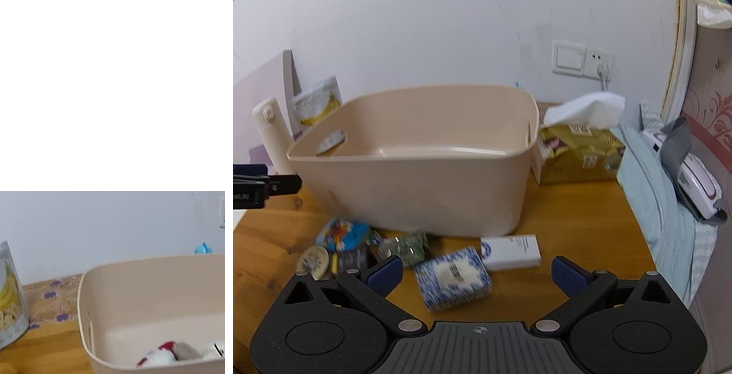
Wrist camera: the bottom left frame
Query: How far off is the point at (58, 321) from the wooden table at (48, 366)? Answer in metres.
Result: 0.113 m.
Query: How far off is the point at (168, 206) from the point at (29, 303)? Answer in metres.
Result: 0.402 m.
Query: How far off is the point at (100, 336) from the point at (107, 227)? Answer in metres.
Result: 0.312 m.
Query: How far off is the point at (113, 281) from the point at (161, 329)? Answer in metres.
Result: 0.109 m.
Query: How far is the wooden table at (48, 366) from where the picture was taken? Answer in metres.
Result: 0.329 m.
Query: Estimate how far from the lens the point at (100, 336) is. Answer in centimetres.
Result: 34.8 cm.
